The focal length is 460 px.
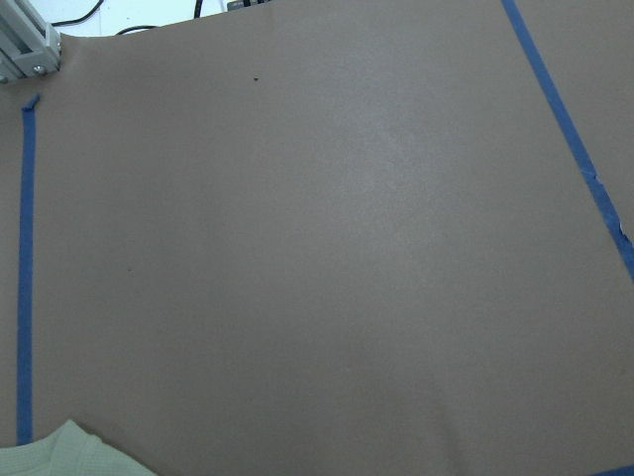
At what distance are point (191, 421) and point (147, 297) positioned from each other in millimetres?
87

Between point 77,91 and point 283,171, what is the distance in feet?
0.629

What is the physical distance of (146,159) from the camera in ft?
1.139

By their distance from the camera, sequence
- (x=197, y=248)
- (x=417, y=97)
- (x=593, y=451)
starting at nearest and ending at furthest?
(x=593, y=451)
(x=197, y=248)
(x=417, y=97)

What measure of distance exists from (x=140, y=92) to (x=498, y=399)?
344mm

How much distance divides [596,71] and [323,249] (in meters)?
0.251

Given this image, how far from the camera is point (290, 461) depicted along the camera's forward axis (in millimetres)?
263

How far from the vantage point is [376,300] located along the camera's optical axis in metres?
0.293

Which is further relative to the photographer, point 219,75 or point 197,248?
point 219,75

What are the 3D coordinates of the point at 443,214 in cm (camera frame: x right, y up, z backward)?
(8.6, 1.5, -31.4)

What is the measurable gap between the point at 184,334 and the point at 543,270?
235 mm

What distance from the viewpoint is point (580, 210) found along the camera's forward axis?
1.011 ft

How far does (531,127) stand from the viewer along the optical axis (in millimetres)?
334

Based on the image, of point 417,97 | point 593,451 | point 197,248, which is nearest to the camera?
point 593,451

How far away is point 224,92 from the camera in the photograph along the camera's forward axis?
1.200 ft

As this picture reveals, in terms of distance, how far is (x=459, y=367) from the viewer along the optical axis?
27.7 centimetres

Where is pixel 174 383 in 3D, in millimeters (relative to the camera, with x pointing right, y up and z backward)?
(-89, -91, -284)

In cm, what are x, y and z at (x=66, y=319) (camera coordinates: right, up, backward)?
(-16.8, -5.6, -30.6)

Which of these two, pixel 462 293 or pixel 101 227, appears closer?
pixel 462 293

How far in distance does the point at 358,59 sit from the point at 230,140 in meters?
0.122

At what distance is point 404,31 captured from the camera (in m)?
0.375

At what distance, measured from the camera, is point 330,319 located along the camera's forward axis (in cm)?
29.1
